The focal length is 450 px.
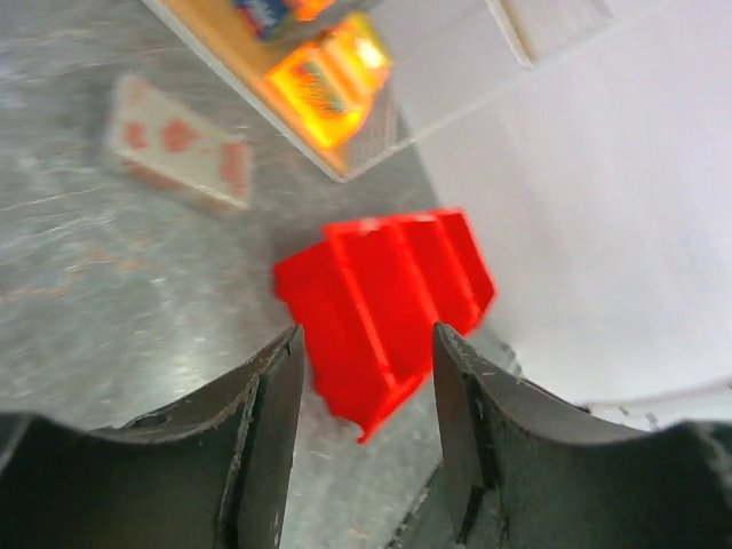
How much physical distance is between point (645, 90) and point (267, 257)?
655mm

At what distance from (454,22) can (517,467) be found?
2.913ft

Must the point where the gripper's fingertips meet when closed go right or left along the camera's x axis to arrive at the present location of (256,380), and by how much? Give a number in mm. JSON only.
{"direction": "left", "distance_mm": 22}

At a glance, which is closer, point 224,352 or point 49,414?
point 49,414

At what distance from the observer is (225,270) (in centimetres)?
35.8

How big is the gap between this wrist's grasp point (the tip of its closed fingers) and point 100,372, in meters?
0.19

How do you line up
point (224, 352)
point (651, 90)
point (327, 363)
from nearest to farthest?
point (224, 352)
point (327, 363)
point (651, 90)

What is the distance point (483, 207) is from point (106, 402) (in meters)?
0.72

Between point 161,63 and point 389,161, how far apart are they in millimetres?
387

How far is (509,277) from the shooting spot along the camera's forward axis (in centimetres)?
84.4

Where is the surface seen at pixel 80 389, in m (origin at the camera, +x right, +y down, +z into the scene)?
(-0.161, 0.063, 0.244)

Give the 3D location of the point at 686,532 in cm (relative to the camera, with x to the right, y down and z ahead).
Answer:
(2.4, 2.0, 3.4)

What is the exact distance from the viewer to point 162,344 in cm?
29.2

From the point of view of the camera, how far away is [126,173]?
306mm

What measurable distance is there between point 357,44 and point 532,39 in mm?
180

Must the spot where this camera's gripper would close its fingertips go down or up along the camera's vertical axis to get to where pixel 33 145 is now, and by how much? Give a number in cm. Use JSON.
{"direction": "up", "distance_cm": 9.8}

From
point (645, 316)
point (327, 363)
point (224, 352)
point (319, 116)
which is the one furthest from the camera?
point (645, 316)

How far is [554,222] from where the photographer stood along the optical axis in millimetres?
790

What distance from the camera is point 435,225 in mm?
551

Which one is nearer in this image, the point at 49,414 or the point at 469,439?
the point at 469,439

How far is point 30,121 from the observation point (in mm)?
272

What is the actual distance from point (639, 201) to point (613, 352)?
26.5cm

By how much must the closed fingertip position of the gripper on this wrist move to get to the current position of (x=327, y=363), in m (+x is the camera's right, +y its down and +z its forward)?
(-0.037, 0.056, 0.237)

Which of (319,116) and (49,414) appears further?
(319,116)

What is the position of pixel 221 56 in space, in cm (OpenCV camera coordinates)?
(-14.8, -21.4, 43.4)

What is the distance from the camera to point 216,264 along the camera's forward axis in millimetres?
352

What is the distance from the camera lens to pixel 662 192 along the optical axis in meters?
0.71
